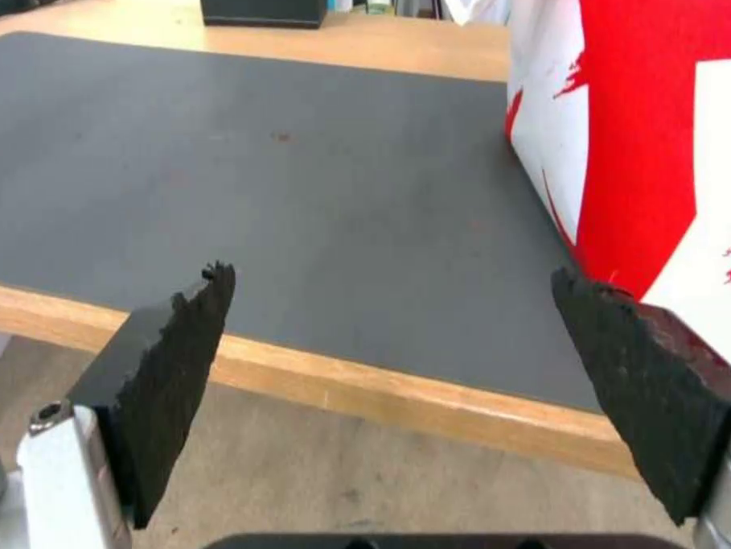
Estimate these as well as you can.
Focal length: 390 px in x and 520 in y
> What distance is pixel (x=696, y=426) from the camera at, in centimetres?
7.9
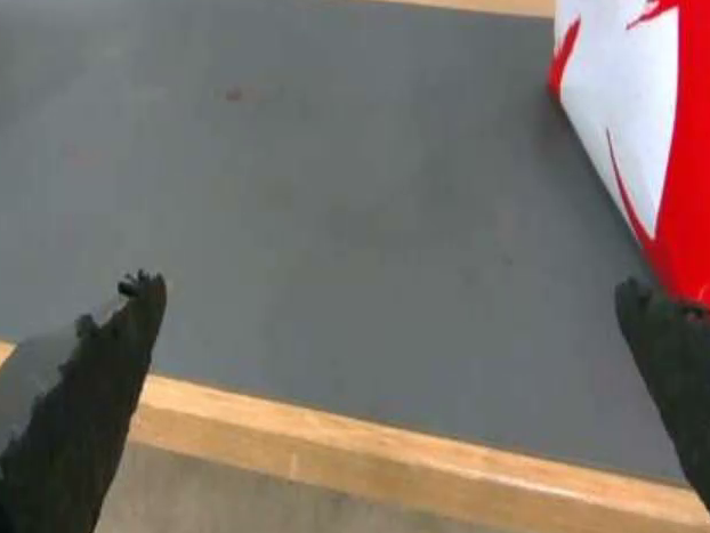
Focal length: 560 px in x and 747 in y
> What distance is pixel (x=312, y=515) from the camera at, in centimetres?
109.3
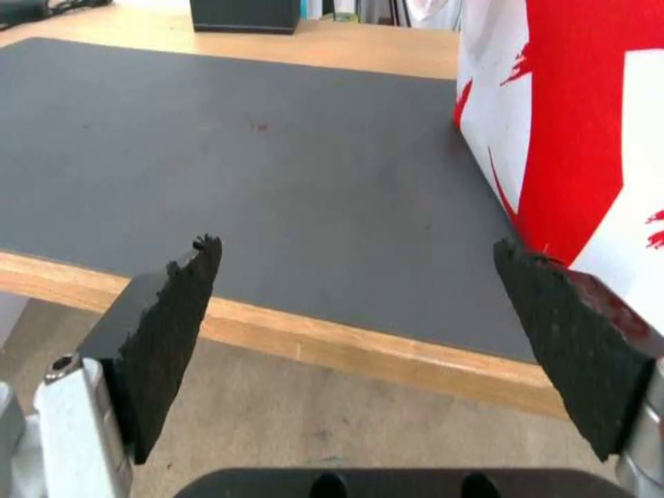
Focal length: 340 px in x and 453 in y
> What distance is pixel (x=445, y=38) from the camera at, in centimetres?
67.3
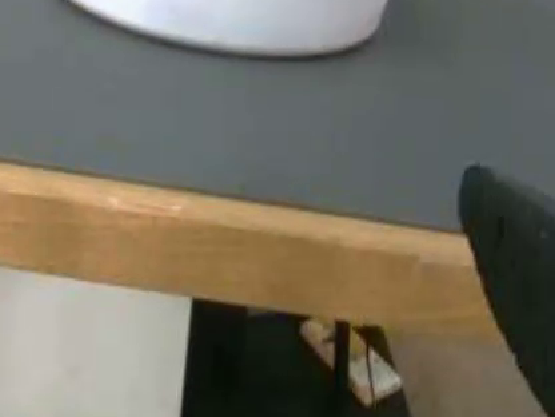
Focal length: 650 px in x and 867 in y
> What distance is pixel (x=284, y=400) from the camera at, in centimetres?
124.9
